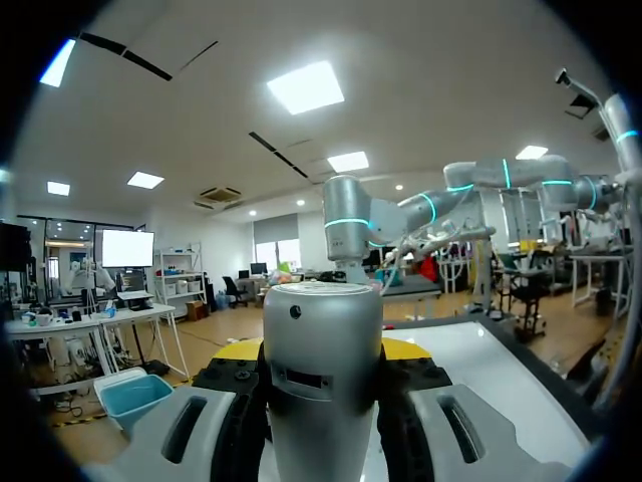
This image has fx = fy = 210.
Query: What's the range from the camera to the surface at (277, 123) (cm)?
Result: 208.7
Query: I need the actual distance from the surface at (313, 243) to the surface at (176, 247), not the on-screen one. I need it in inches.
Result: 136.2
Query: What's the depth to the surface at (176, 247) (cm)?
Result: 400.2
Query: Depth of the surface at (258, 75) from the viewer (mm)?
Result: 1322
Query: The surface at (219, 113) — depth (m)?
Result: 1.688
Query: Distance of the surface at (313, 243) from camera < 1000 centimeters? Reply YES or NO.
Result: YES
